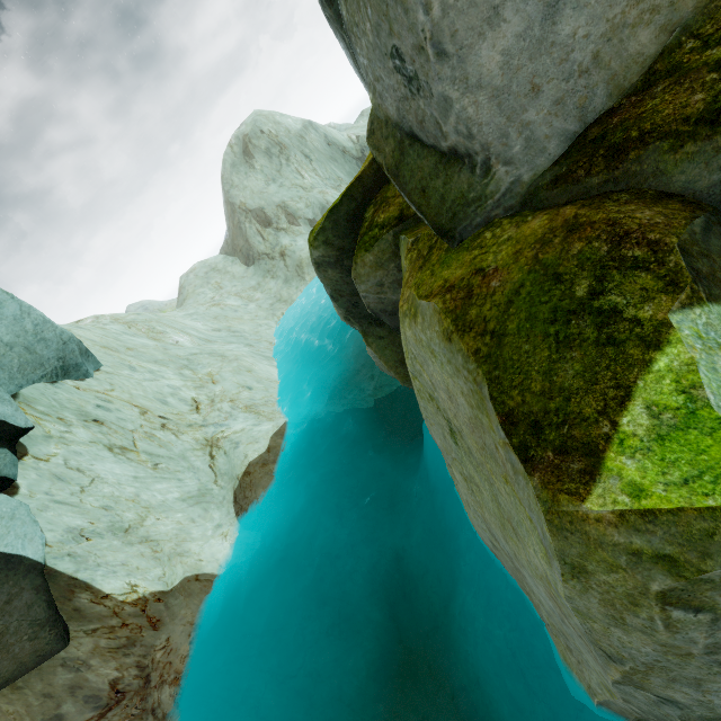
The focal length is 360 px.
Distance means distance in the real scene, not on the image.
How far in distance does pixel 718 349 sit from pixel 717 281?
502 millimetres

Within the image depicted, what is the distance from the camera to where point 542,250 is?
306 cm

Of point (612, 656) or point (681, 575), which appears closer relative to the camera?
point (681, 575)

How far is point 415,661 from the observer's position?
37.5 ft

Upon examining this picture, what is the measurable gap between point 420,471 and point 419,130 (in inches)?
475

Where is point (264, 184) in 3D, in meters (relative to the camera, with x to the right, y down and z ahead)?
(-9.57, -17.51, 35.81)

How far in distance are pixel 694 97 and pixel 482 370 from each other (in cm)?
248

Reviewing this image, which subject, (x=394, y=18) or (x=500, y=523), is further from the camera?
(x=500, y=523)

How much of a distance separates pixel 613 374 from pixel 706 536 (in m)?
1.03

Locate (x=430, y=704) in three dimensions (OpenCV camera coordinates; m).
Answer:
(2.08, 10.18, 10.66)

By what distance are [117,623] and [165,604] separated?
139cm

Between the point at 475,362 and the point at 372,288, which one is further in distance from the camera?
the point at 372,288

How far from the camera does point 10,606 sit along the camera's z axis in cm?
1024

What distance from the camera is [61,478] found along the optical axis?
13.6 meters

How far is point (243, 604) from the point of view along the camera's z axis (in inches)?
495

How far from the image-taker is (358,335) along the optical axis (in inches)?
1162

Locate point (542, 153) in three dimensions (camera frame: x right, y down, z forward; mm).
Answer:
(1714, -1948, 3396)

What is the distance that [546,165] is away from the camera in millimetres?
3436

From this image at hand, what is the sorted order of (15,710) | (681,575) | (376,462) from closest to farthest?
1. (681,575)
2. (15,710)
3. (376,462)

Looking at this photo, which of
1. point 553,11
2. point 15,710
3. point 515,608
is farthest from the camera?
point 15,710

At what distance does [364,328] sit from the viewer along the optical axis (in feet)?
35.1

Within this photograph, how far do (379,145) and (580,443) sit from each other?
13.6 feet

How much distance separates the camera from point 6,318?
1409 cm
